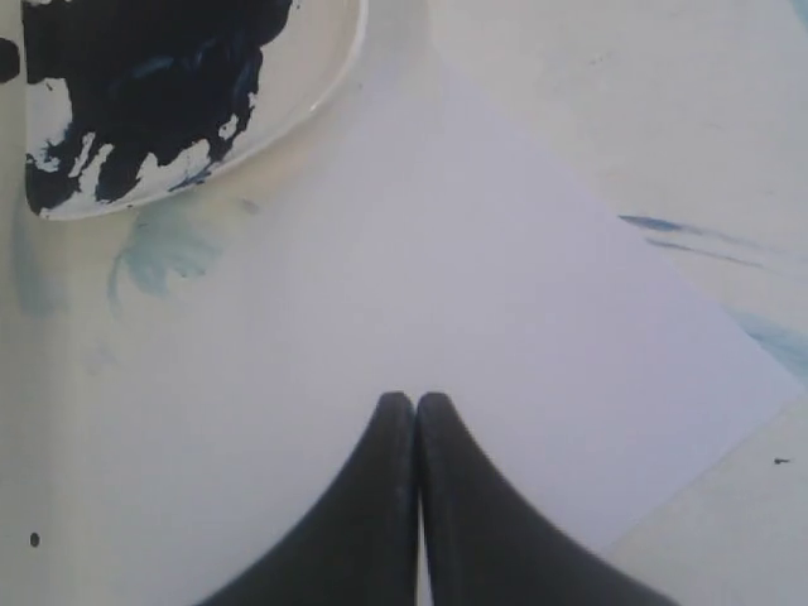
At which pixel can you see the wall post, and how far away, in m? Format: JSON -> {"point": null, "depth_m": null}
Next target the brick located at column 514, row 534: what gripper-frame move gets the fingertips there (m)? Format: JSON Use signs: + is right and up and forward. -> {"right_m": null, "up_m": null, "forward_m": null}
What's the approach distance from the fingertips to the paper located at column 505, row 241 (m)? Format: JSON -> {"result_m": 0.127}
